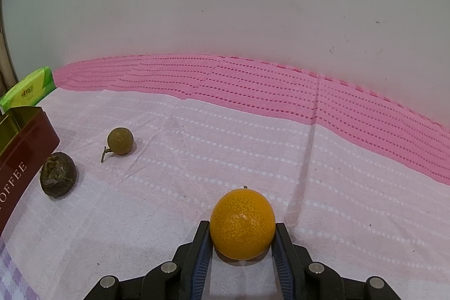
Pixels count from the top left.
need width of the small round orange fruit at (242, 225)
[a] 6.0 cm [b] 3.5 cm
b
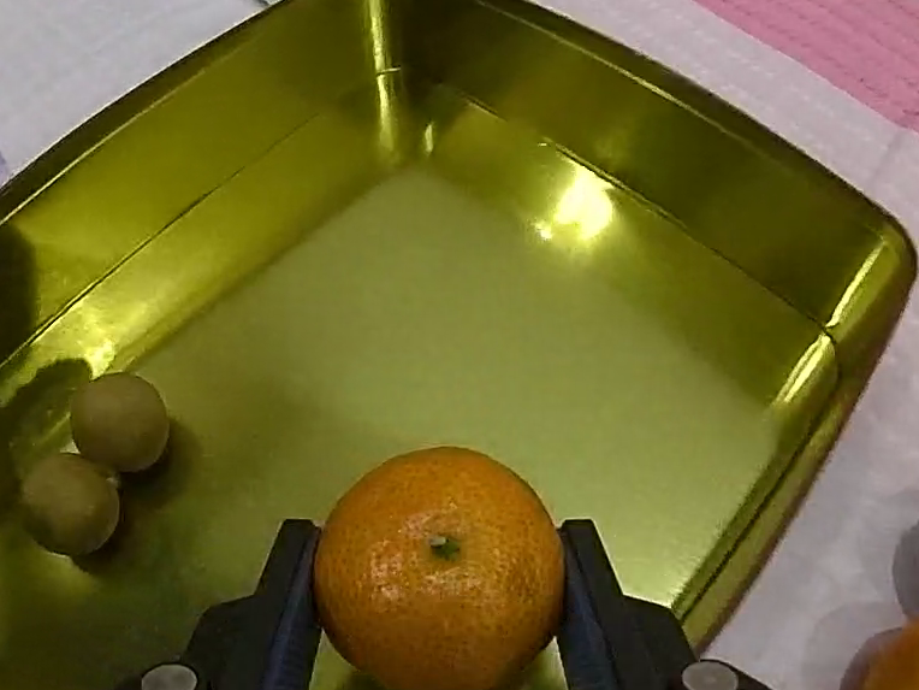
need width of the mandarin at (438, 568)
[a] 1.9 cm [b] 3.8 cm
b
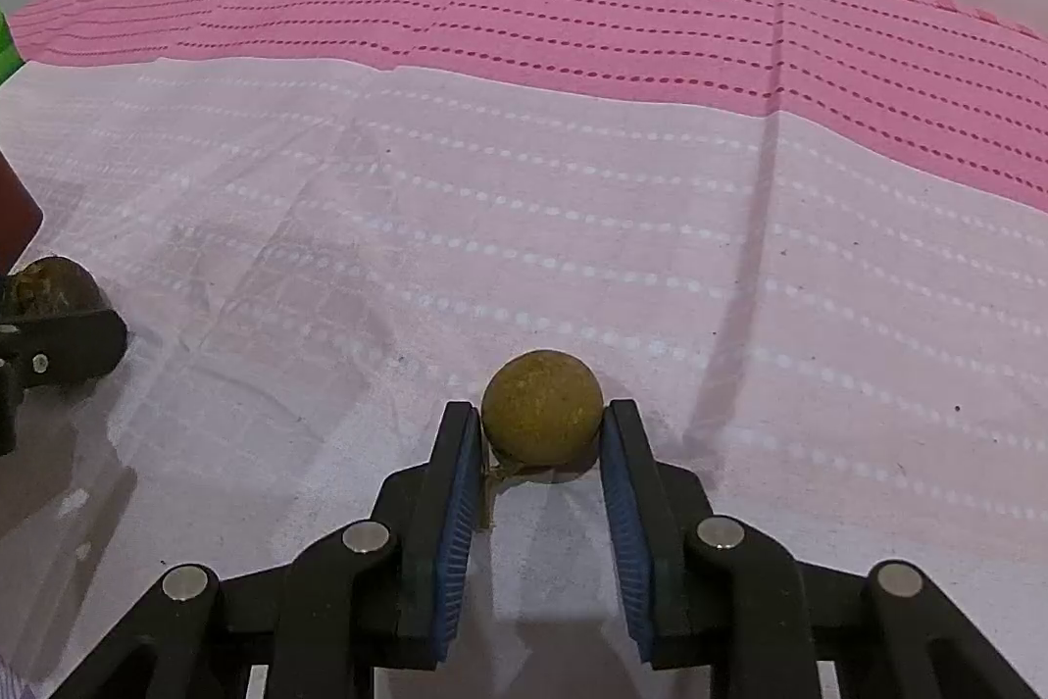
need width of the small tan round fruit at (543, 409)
2.4 cm
